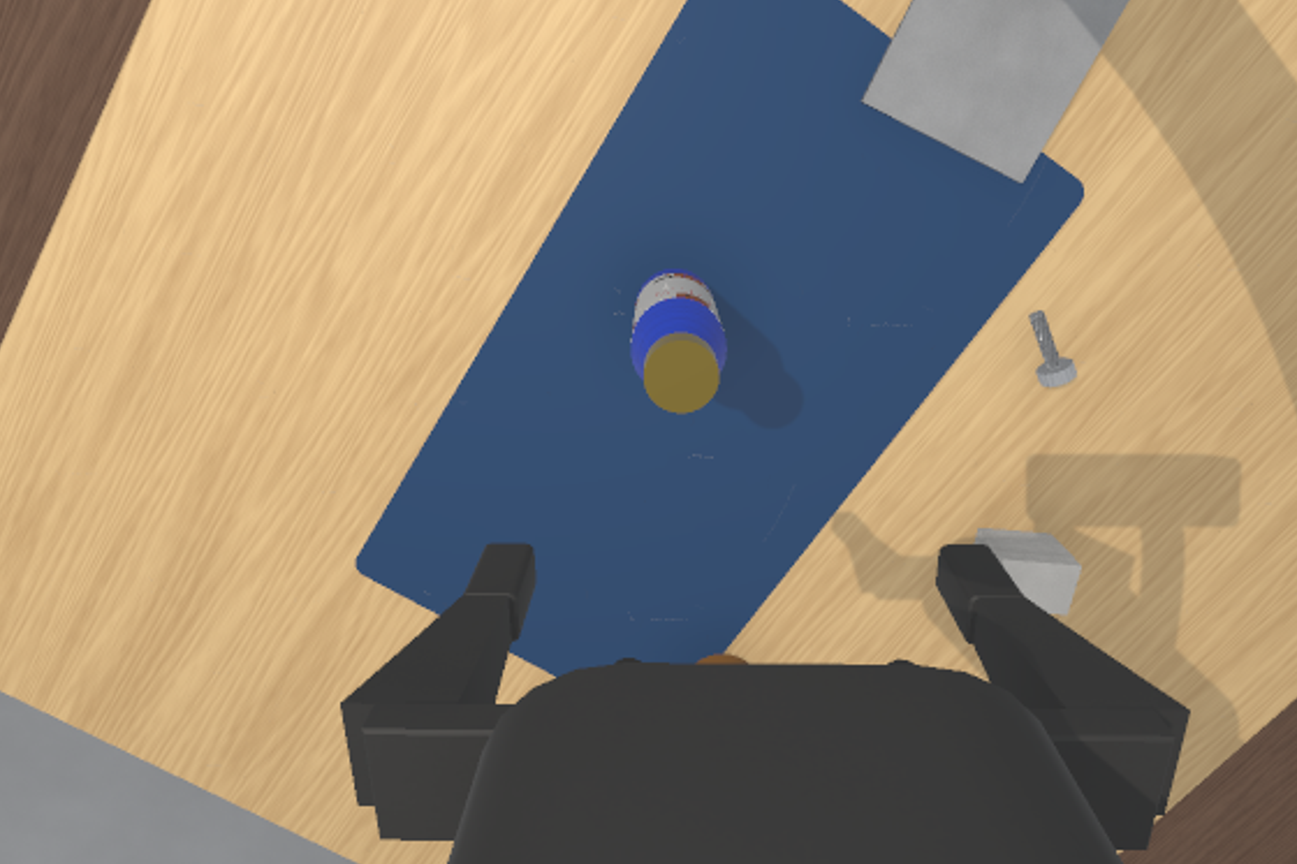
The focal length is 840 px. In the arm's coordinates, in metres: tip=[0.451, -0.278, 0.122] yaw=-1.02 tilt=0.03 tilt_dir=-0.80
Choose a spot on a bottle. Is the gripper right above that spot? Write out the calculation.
Bottle: pixel (677, 341)
Where the gripper would land: (696, 346)
Gap right in the image ~ -0.008 m
Gap up in the image ~ 0.002 m
Image right, in the arm's axes = (cos(yaw), sin(yaw)) = (cos(-1.02), sin(-1.02)) = (0.523, -0.852)
Image up, in the arm's axes = (-sin(yaw), cos(yaw)) = (0.852, 0.523)
Move = gap right * image right + gap up * image up = -0.008 * (0.523, -0.852) + 0.002 * (0.852, 0.523) = (-0.002, 0.008) m
New position = tip + move = (0.451, -0.278) + (-0.002, 0.008) = (0.449, -0.270) m
Distance to move = sqrt((-0.002)**2 + 0.008**2) = 0.008 m
Lined up (within 0.02 m)? 0.008 < 0.02, so yes
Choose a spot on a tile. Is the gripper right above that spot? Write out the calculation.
Tile: pixel (992, 45)
Where the gripper would land: (696, 346)
Gap right in the image ~ 0.149 m
Gap up in the image ~ 0.114 m
Image right, in the arm's axes = (cos(yaw), sin(yaw)) = (cos(-1.02), sin(-1.02)) = (0.523, -0.852)
Image up, in the arm's axes = (-sin(yaw), cos(yaw)) = (0.852, 0.523)
Move = gap right * image right + gap up * image up = 0.149 * (0.523, -0.852) + 0.114 * (0.852, 0.523) = (0.175, -0.067) m
New position = tip + move = (0.451, -0.278) + (0.175, -0.067) = (0.626, -0.345) m
Distance to move = sqrt(0.175**2 + (-0.067)**2) = 0.187 m
Lined up (within 0.02 m)? 0.187 >= 0.02, so no
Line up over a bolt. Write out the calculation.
Bolt: pixel (1052, 364)
Where the gripper would land: (696, 346)
Gap right in the image ~ 0.198 m
Gap up in the image ~ -0.046 m
Image right, in the arm's axes = (cos(yaw), sin(yaw)) = (cos(-1.02), sin(-1.02)) = (0.523, -0.852)
Image up, in the arm's axes = (-sin(yaw), cos(yaw)) = (0.852, 0.523)
Move = gap right * image right + gap up * image up = 0.198 * (0.523, -0.852) + (-0.046) * (0.852, 0.523) = (0.064, -0.193) m
New position = tip + move = (0.451, -0.278) + (0.064, -0.193) = (0.515, -0.471) m
Distance to move = sqrt(0.064**2 + (-0.193)**2) = 0.203 m
Lined up before moving (within 0.02 m)? 0.203 >= 0.02, so no
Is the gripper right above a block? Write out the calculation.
Block: pixel (1036, 566)
Where the gripper would land: (696, 346)
Gap right in the image ~ 0.193 m
Gap up in the image ~ -0.154 m
Image right, in the arm's axes = (cos(yaw), sin(yaw)) = (cos(-1.02), sin(-1.02)) = (0.523, -0.852)
Image up, in the arm's axes = (-sin(yaw), cos(yaw)) = (0.852, 0.523)
Move = gap right * image right + gap up * image up = 0.193 * (0.523, -0.852) + (-0.154) * (0.852, 0.523) = (-0.030, -0.245) m
New position = tip + move = (0.451, -0.278) + (-0.030, -0.245) = (0.421, -0.523) m
Distance to move = sqrt((-0.030)**2 + (-0.245)**2) = 0.247 m
Lined up (within 0.02 m)? 0.247 >= 0.02, so no
